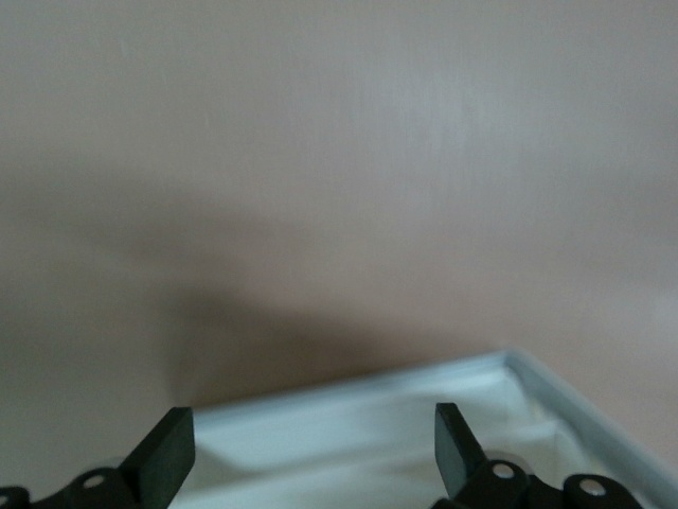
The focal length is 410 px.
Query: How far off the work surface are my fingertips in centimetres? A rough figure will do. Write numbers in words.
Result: fifteen centimetres
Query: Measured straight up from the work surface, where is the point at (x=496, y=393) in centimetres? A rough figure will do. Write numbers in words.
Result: three centimetres
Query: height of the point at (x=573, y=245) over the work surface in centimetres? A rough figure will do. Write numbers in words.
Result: zero centimetres
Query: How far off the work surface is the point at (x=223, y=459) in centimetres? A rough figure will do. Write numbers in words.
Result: three centimetres
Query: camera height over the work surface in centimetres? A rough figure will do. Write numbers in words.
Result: twenty-nine centimetres
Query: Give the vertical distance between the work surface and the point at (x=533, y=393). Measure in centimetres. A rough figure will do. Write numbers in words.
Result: five centimetres
